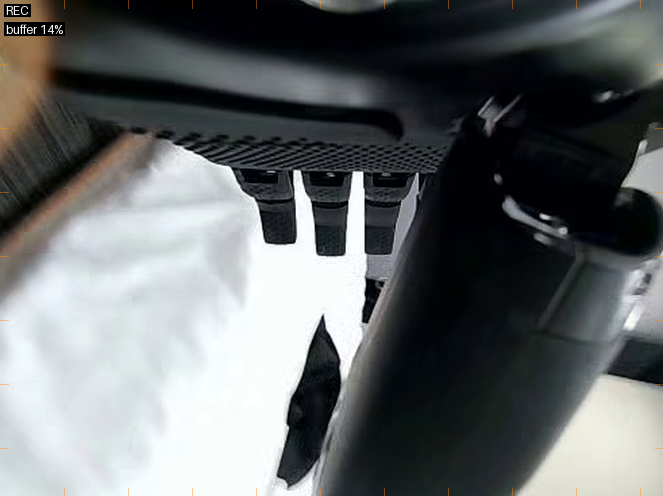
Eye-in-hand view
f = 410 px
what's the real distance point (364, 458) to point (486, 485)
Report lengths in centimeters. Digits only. 2
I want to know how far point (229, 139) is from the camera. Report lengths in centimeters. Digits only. 8
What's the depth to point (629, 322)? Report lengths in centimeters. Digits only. 5
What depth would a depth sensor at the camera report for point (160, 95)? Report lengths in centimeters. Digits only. 6
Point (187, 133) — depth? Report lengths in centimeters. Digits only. 7
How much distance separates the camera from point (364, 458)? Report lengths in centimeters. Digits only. 7
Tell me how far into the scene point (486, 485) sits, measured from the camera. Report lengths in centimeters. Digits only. 6
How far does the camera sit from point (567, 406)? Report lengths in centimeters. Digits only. 5
